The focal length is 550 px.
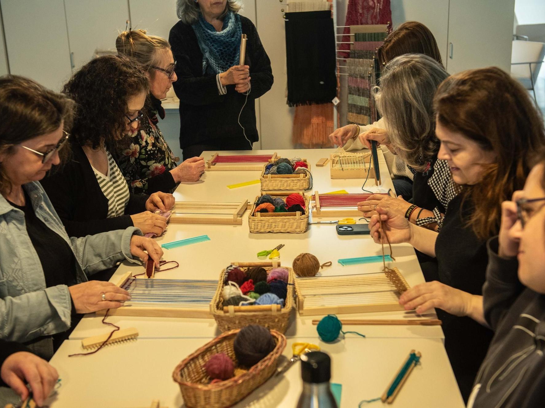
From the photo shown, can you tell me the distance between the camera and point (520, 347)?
3.36ft

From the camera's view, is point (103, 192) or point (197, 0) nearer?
point (103, 192)

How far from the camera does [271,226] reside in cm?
206

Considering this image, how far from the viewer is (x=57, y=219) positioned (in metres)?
1.80

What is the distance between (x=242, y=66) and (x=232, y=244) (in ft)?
5.56

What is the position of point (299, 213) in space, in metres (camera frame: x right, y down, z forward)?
(0.10, 0.04, 2.05)

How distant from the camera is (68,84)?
2.26m

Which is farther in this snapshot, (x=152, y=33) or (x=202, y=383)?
(x=152, y=33)

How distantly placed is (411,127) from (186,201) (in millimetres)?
1038

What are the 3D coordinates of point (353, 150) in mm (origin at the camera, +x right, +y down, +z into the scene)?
(471, -314, 3199)

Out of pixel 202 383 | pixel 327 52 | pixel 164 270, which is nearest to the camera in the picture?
pixel 202 383

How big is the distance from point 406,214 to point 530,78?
672 cm

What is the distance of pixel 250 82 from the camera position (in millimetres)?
3552

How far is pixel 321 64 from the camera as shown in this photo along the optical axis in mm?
4789

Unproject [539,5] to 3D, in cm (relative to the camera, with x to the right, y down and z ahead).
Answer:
(477, -354, 976)

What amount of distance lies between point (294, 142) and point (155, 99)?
2.36 metres

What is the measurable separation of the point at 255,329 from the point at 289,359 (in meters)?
0.12

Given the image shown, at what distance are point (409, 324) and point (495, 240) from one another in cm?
35

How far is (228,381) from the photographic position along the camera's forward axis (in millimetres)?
1113

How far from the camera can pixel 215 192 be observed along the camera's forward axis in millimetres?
2667

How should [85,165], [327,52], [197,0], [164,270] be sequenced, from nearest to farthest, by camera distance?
1. [164,270]
2. [85,165]
3. [197,0]
4. [327,52]

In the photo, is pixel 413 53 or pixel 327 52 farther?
pixel 327 52

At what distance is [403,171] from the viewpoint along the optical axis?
9.70 feet
